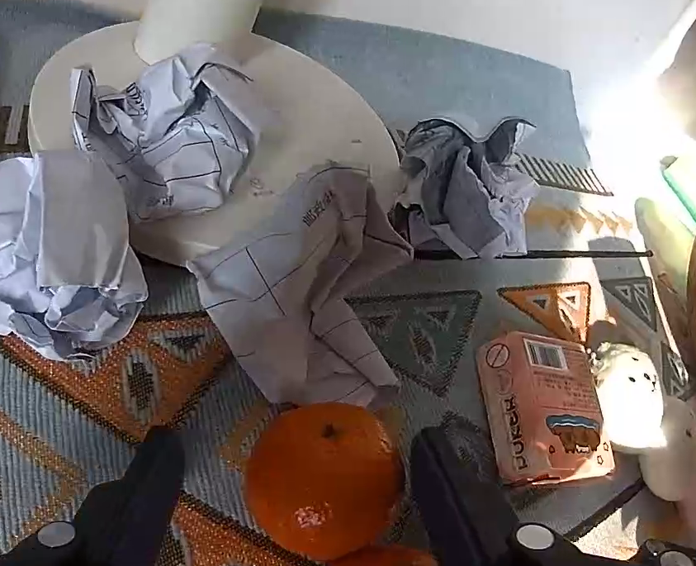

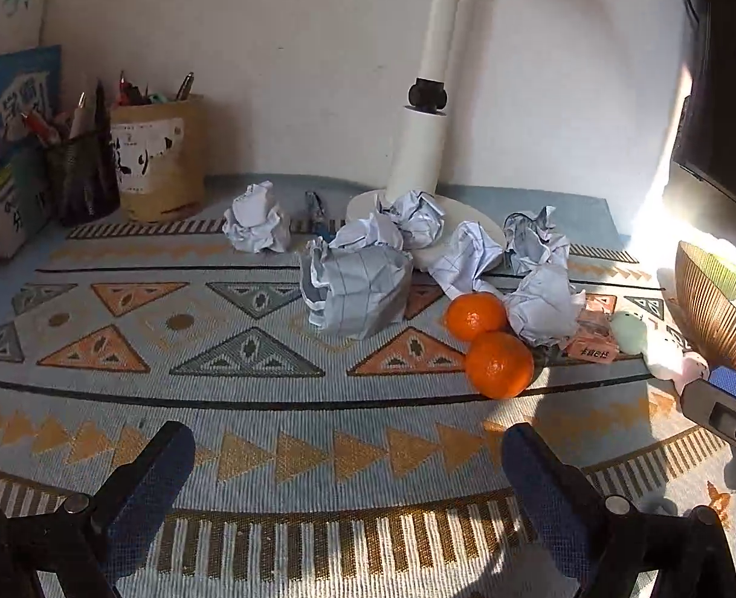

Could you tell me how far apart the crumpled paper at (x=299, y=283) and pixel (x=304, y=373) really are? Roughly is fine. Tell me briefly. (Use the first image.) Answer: They're about 1 inch apart.
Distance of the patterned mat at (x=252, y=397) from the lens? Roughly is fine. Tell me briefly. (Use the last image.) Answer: Around 7 inches.
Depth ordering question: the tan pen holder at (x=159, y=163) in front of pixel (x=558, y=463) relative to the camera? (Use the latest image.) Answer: no
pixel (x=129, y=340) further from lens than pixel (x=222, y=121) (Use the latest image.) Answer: no
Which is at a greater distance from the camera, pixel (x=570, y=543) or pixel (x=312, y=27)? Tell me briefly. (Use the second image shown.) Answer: The more distant is pixel (x=312, y=27).
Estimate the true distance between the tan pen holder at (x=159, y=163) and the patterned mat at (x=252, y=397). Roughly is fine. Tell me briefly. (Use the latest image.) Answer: I'd say 9 inches.
